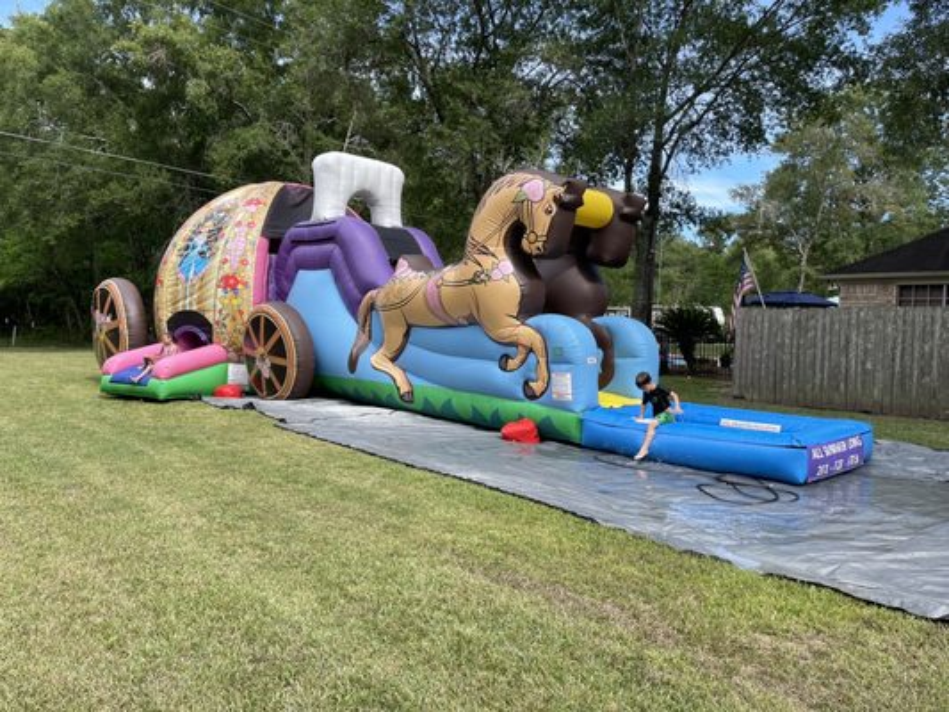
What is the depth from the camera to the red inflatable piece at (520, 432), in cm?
747.5
